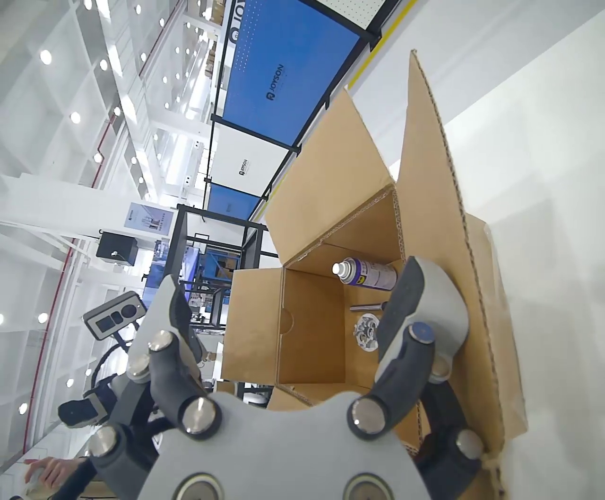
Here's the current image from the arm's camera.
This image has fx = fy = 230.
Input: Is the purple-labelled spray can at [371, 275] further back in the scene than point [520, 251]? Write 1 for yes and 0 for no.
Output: 1
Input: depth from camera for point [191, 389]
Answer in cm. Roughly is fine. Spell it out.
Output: seven centimetres
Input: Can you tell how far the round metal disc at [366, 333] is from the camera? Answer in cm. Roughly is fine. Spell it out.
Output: thirty-six centimetres
